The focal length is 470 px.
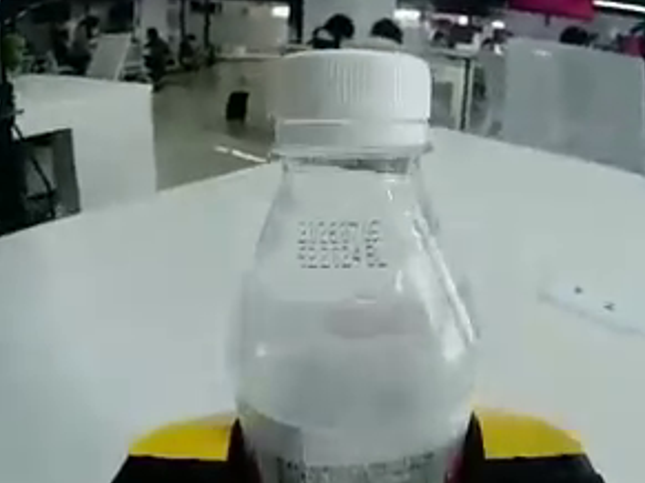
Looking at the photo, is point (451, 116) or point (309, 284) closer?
point (309, 284)

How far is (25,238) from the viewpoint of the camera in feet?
1.445

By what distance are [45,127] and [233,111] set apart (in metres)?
3.110

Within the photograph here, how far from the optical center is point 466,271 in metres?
0.415

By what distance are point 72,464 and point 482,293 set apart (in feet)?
1.076

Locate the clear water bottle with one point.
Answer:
[353,353]

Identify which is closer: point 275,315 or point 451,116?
point 275,315

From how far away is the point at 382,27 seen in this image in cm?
307.8

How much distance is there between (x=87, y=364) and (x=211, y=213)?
27.2 centimetres

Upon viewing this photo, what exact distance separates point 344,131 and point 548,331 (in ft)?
1.002

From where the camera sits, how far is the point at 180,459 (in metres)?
0.086

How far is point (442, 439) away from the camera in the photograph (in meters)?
0.090

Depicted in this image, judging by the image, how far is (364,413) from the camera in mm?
85

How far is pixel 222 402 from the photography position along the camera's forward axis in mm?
260

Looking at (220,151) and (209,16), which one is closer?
(220,151)

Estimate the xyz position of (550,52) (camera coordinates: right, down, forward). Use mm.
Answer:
(674, -557, 1194)

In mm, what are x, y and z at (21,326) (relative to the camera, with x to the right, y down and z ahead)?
(-231, 69, 302)

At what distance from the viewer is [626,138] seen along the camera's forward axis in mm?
1171
